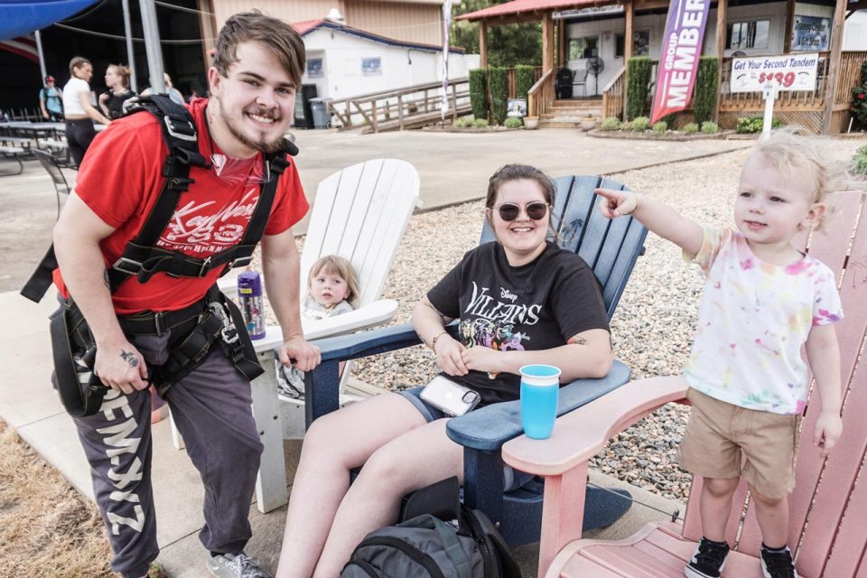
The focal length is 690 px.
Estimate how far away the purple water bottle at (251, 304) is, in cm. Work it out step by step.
Edges: (248, 270), (253, 340)
Real span ~ 24.5 cm
Span in pixels = sqrt((253 - 248)**2 + (340 - 270)**2) = 70 px
Distance = focal length * real span / span in pixels = 690 * 24.5 / 70 = 241.5 cm
